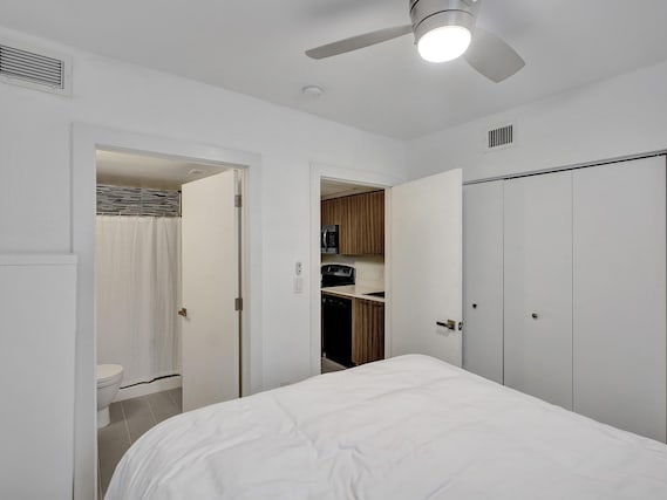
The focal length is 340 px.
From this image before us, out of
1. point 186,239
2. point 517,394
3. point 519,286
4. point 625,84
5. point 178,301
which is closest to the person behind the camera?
point 517,394

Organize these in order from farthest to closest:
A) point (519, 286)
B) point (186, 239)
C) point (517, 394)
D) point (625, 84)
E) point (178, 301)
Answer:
point (178, 301) → point (186, 239) → point (519, 286) → point (625, 84) → point (517, 394)

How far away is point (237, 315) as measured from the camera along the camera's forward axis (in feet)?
7.49

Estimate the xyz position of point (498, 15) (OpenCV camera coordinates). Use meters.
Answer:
(0.68, -0.96, 1.38)

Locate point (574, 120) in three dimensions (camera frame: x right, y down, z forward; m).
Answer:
(1.47, -0.79, 2.05)

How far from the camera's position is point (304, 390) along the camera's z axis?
5.06ft

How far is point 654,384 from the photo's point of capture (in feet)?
5.90

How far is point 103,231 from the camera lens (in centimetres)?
334

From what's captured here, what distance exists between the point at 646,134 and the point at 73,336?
3.01m

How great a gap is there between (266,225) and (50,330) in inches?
48.1

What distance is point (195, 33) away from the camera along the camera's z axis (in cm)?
153

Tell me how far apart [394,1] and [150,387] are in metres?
3.80

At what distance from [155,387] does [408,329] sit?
2.64m

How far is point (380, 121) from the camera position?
8.48 ft

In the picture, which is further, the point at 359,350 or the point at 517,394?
the point at 359,350

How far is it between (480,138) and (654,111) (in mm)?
973

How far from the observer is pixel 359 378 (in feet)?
5.51

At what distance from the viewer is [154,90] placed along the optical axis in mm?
1846

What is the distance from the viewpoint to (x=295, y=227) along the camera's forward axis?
2395mm

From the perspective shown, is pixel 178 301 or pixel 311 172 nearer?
pixel 311 172

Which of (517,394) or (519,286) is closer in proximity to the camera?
(517,394)

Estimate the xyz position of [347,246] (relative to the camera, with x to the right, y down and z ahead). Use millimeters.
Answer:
(184, -46, 4377)

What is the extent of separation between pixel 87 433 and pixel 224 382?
819 millimetres
